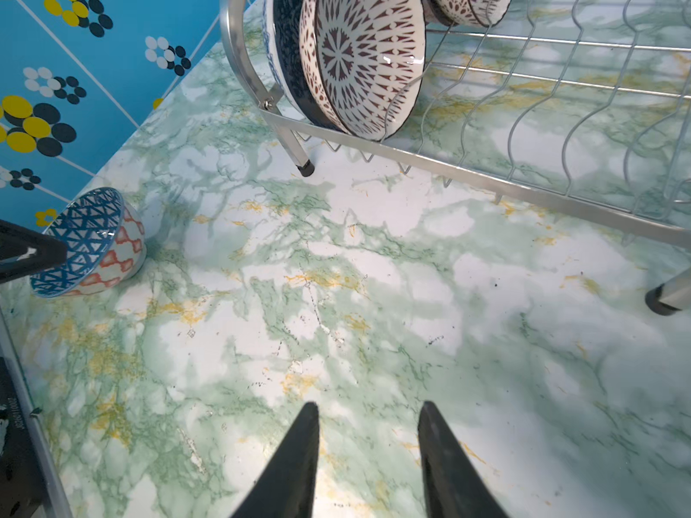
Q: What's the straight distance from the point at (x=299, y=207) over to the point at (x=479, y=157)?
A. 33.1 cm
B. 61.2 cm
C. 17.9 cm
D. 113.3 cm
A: C. 17.9 cm
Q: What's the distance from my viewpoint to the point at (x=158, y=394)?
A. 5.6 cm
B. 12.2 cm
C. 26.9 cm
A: C. 26.9 cm
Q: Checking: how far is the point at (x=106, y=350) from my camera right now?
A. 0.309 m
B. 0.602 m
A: A. 0.309 m
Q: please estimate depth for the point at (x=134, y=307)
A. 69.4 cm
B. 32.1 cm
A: B. 32.1 cm
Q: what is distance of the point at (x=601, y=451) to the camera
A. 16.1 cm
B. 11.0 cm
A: A. 16.1 cm
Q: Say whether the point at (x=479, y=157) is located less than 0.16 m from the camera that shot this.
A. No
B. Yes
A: A. No
